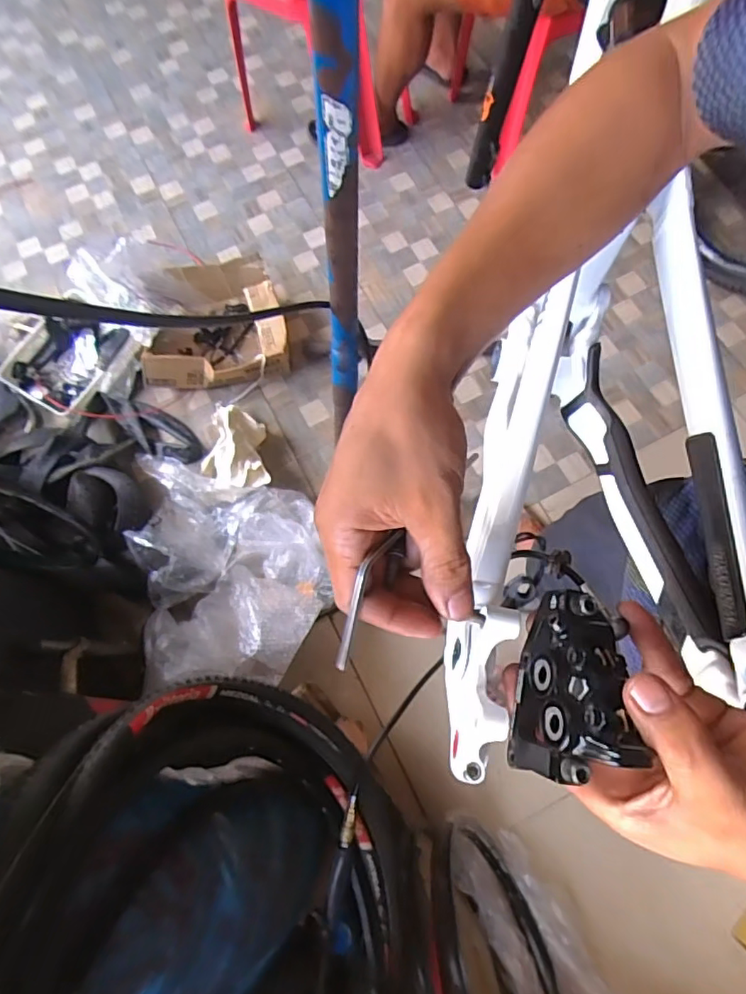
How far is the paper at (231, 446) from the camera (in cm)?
136.9
